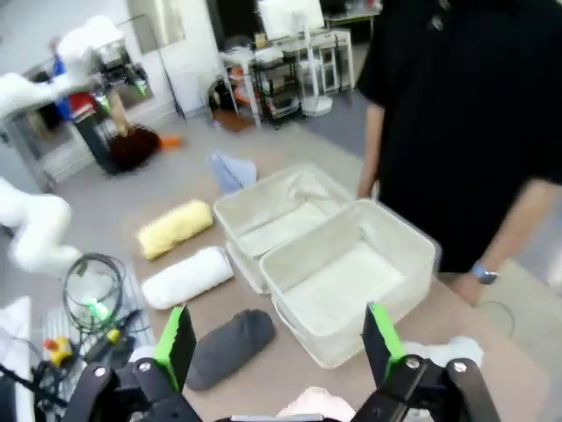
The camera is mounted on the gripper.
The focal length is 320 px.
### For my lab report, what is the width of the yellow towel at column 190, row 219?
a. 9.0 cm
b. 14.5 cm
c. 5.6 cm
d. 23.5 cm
a

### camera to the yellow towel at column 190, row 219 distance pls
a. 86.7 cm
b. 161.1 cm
a

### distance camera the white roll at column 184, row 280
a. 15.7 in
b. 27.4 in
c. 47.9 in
b

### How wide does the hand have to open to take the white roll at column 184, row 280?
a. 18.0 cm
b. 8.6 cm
b

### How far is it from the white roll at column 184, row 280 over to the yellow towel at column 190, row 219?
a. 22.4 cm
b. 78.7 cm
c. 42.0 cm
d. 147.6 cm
a

